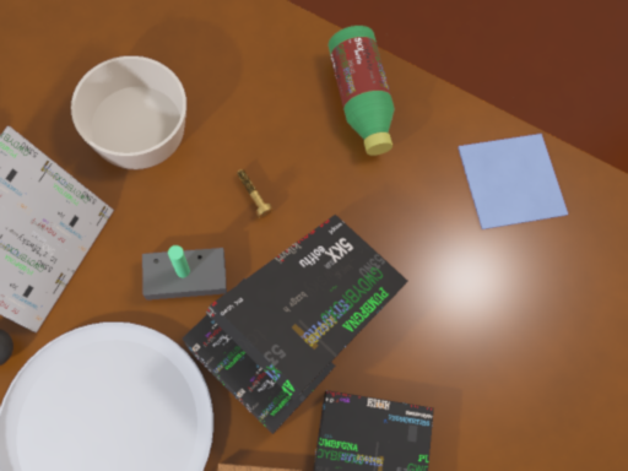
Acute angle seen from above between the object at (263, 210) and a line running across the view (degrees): 59°
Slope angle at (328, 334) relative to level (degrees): 33°
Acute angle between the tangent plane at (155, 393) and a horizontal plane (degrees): 0°
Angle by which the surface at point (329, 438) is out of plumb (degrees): 90°
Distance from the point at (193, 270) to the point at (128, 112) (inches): 8 in
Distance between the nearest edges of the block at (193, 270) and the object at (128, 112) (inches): 4 in
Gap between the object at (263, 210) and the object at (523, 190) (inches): 9 in
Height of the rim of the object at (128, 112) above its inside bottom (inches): 2 in
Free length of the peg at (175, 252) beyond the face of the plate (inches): 3 in
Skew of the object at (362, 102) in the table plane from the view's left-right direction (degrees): 78°
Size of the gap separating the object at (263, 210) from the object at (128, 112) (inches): 3 in
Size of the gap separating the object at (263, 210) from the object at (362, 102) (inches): 5 in
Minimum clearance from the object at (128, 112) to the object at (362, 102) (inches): 7 in
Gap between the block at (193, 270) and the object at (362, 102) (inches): 8 in
